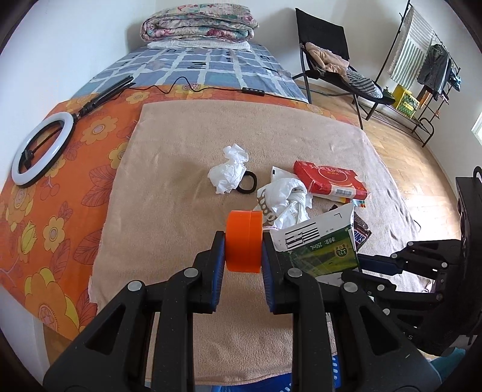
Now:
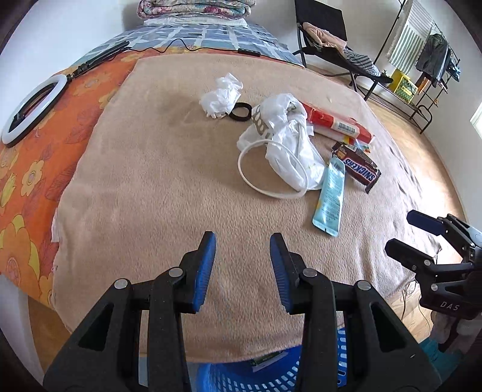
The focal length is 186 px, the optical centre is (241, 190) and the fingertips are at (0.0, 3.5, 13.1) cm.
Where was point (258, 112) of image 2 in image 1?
[263, 198]
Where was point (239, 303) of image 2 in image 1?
[245, 347]
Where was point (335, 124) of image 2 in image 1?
[332, 192]
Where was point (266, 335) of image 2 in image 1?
[263, 367]
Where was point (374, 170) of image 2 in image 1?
[365, 232]
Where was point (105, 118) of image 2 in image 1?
[120, 186]
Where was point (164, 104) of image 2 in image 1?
[175, 173]
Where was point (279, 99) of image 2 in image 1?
[282, 188]
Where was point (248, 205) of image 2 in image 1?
[253, 279]
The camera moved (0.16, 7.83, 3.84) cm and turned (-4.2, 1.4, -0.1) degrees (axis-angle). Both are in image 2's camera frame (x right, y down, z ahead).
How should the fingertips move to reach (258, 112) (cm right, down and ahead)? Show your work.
In image 1: (263, 198)
Lens distortion: too large to triangulate
Estimated depth ≈ 19.0 cm
Right of the camera ≈ 1.9 cm
Down from the camera ≈ -8.4 cm
From the fingertips = (right, down, depth) - fingertips = (1.9, -8.4, 19.0) - (0.0, 3.5, 13.1) = (1.9, -11.9, 5.9) cm
Is that point where the fingertips would close? no
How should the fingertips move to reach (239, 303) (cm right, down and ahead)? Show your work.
In image 1: (245, 347)
Lens distortion: too large to triangulate
Estimated depth ≈ 13.2 cm
Right of the camera ≈ -0.2 cm
Down from the camera ≈ 9.2 cm
From the fingertips = (right, down, depth) - fingertips = (-0.2, 9.2, 13.2) - (0.0, 3.5, 13.1) = (-0.2, 5.7, 0.1) cm
Is that point where the fingertips would close? no
